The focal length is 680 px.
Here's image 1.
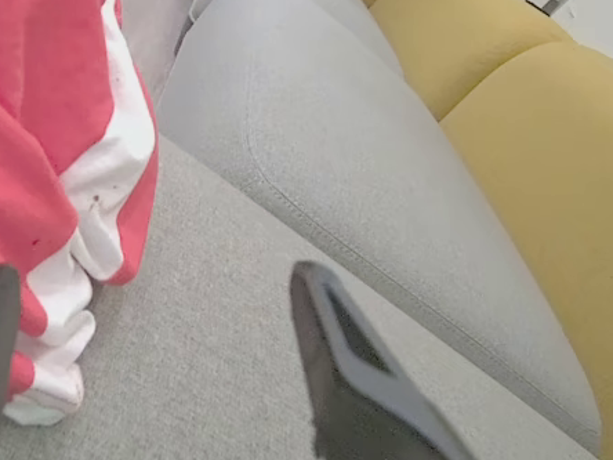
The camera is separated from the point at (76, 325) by twenty-two centimetres.
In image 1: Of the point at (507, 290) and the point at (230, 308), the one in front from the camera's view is the point at (230, 308).
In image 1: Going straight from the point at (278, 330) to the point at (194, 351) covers seven centimetres.
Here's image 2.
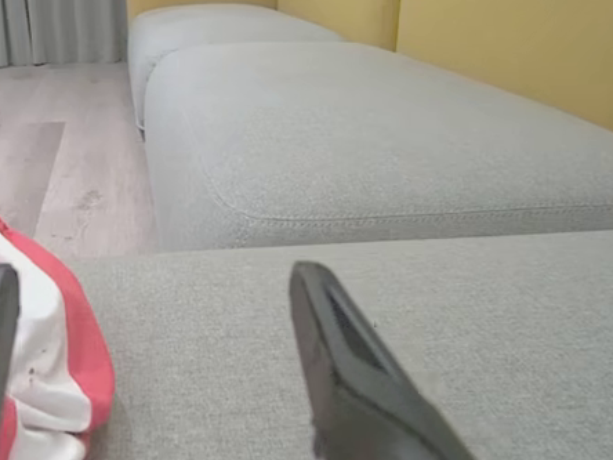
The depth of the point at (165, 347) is thirty-four centimetres.
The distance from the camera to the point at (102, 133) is two hundred twenty centimetres.
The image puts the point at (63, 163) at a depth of one hundred eighty-nine centimetres.
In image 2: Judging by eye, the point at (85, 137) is two hundred sixteen centimetres from the camera.
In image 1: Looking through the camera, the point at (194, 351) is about twenty-eight centimetres away.
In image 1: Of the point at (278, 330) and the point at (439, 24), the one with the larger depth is the point at (439, 24).
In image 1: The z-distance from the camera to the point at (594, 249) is one hundred thirteen centimetres.
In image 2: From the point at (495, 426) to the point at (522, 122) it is sixty-nine centimetres.
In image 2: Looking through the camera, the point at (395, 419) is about eight centimetres away.
